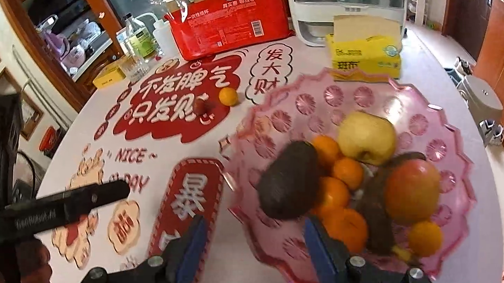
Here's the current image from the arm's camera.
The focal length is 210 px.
width of the avocado seen at <288, 186> in scene	72mm
distance camera to the small orange fruit seen at <327, 148>	231mm
further back: the yellow tissue pack seen at <373, 55> or the avocado seen at <288, 186>	the yellow tissue pack
distance from the yellow tissue pack seen at <373, 55> to the avocado seen at <288, 186>	289mm
